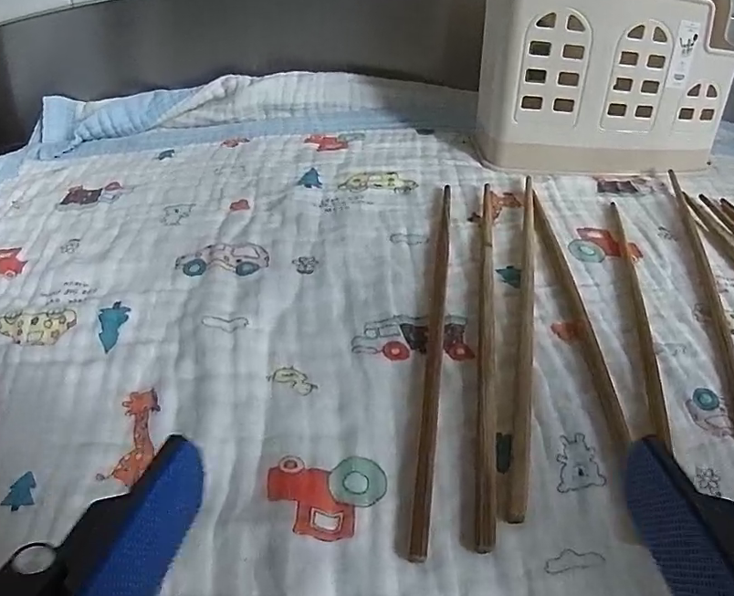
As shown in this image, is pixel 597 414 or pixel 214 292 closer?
pixel 597 414

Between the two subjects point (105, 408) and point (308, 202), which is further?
point (308, 202)

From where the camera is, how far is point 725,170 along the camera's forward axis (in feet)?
1.285

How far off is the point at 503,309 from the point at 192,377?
0.149 m

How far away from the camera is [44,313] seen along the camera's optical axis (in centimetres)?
26.2

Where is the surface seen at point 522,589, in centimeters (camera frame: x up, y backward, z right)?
(-9.7, -16.4, 5.0)

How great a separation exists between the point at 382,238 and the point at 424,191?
59mm

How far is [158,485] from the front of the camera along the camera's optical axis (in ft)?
0.310

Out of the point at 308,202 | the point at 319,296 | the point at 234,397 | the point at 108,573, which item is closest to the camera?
the point at 108,573

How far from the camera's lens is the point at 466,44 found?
1.431 feet

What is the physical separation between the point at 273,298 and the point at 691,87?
0.315 meters

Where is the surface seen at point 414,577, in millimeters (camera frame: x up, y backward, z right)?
(-92, -170, 14)

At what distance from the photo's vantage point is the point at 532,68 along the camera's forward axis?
0.326 metres

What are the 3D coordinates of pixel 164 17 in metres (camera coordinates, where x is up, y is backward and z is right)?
(0.232, -0.409, -0.174)

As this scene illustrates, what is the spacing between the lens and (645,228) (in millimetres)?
321

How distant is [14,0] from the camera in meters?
0.395

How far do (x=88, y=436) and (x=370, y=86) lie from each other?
342 millimetres

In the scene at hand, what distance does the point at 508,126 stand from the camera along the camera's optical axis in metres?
0.354

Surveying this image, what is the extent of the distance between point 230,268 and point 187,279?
2.4 centimetres

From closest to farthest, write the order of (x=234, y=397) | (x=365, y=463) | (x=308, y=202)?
(x=365, y=463), (x=234, y=397), (x=308, y=202)

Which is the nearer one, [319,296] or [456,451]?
[456,451]

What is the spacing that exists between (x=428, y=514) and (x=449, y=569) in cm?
2.2

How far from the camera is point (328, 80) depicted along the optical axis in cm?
42.9
